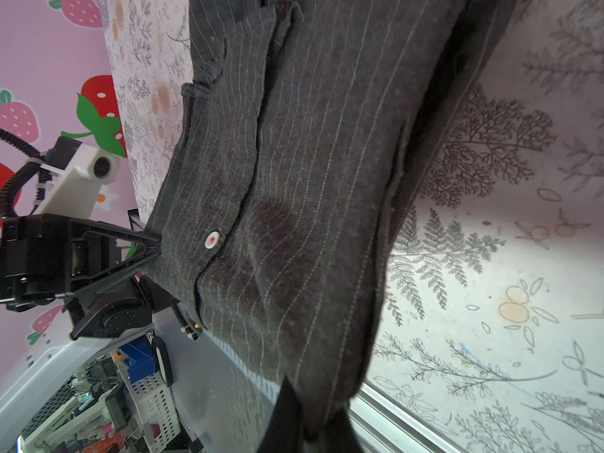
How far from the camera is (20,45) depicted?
18.68 inches

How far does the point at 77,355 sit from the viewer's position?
0.35 m

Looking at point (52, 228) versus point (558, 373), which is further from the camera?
point (52, 228)

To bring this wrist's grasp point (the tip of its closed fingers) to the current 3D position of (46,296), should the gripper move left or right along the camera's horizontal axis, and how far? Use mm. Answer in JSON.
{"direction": "left", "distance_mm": 191}

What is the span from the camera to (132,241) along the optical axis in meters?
0.24

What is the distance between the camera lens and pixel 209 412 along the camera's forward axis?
0.56 m

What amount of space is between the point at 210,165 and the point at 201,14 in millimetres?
127

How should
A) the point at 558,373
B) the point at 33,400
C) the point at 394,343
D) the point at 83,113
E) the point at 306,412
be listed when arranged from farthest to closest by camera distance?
the point at 83,113
the point at 33,400
the point at 394,343
the point at 558,373
the point at 306,412

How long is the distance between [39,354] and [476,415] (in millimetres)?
477

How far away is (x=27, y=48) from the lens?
0.48m

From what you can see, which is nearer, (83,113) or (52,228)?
(52,228)

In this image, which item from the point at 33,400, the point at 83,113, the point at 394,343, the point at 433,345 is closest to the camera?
the point at 433,345

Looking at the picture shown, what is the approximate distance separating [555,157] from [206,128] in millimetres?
278

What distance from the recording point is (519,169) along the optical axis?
12.1 centimetres

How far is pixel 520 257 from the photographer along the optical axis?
0.422ft

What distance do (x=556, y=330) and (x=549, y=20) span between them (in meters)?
0.14

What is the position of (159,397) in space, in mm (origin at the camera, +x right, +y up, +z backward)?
(-393, -444, -730)

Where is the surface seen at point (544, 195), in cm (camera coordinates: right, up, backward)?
(11.6, 1.4, -11.6)

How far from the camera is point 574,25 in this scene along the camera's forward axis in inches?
3.86

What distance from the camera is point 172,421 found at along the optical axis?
30.30 inches

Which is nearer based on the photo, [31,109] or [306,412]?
[306,412]

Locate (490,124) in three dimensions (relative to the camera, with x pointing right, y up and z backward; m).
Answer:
(0.096, 0.049, -0.124)

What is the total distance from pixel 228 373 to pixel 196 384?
208 millimetres

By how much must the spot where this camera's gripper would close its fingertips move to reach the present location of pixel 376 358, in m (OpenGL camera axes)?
(0.060, -0.055, -0.116)

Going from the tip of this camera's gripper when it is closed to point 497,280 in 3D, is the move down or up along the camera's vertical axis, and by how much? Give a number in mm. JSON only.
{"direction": "up", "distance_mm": 20}

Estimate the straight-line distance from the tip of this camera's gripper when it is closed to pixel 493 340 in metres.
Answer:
0.12
